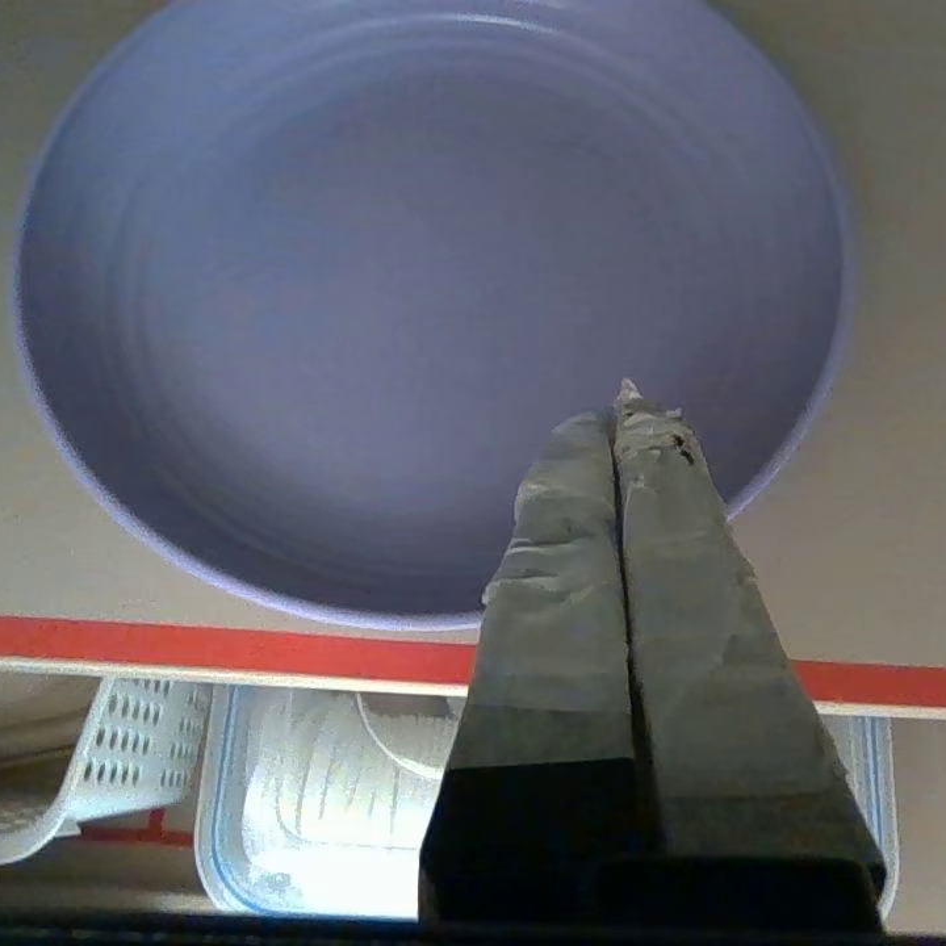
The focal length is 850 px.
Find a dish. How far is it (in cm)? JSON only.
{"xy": [428, 302], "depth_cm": 23.0}
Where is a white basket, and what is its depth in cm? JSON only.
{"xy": [37, 791], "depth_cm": 41.2}
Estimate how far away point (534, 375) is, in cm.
22.2
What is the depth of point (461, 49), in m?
0.26
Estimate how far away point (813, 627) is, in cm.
20.1
